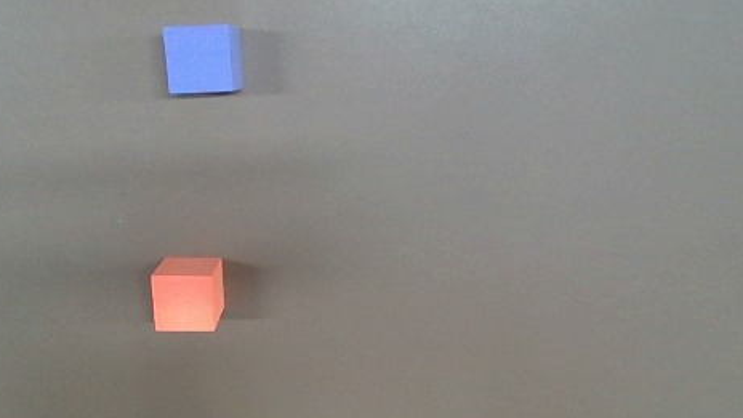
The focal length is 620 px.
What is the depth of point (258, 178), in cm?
65.7
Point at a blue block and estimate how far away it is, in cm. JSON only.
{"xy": [204, 52], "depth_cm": 56.7}
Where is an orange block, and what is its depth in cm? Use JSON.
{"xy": [186, 287], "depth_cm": 62.9}
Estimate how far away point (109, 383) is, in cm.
72.2
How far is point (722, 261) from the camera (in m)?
0.674
